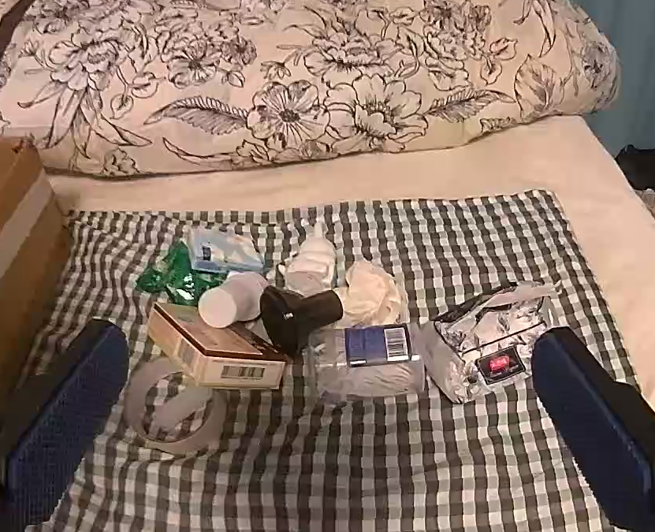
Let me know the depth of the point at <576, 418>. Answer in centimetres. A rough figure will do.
9 centimetres.
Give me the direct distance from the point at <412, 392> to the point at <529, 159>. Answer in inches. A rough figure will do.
~16 inches
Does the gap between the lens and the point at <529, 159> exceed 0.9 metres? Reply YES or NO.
NO
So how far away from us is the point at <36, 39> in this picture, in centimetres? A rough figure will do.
Maybe 54 centimetres.
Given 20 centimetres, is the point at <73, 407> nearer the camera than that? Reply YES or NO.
YES
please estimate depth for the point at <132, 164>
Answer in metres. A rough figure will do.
Close to 0.60 metres.
